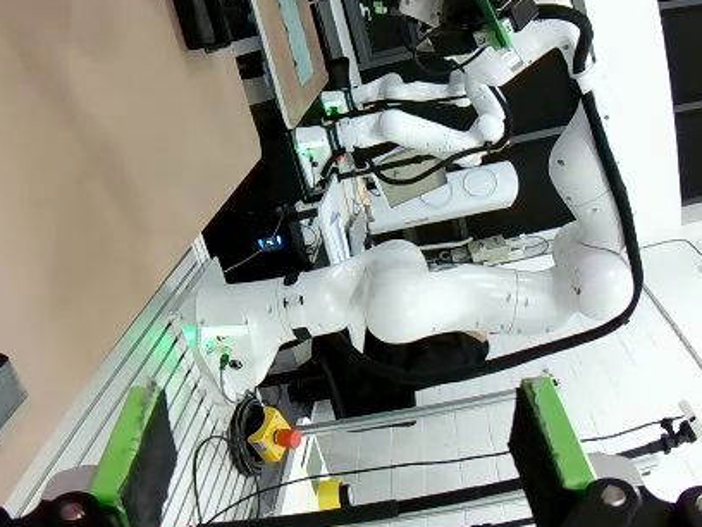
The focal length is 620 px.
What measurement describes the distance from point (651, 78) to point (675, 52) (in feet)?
1.21

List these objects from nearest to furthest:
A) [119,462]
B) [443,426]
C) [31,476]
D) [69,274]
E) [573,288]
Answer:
[119,462], [69,274], [31,476], [573,288], [443,426]

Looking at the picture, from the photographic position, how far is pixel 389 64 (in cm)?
460.9

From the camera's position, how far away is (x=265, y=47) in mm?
1825

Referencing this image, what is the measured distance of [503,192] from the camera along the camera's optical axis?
467.8 cm

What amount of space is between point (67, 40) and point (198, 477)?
2.205ft

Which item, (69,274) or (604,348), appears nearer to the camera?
(69,274)

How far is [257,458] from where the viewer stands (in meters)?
1.13

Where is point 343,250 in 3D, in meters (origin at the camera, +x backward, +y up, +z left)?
(-2.384, 0.049, 0.030)

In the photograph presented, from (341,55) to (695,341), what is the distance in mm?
2983

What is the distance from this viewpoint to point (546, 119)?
484.4 cm

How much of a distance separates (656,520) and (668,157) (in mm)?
5315

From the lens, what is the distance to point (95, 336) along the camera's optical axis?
0.50 metres

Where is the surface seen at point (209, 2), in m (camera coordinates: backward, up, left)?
(-0.906, 0.409, 0.225)

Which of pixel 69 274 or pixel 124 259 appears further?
pixel 124 259

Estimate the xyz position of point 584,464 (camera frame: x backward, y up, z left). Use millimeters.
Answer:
(-111, -39, -45)

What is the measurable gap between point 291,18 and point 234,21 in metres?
0.26

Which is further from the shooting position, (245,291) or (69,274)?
(245,291)

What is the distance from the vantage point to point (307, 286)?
102.6 centimetres

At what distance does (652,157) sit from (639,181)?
233 millimetres

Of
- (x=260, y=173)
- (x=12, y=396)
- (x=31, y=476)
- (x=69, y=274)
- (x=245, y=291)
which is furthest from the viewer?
(x=260, y=173)

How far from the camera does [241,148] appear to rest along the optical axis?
101.3 cm

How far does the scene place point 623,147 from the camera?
15.252 feet
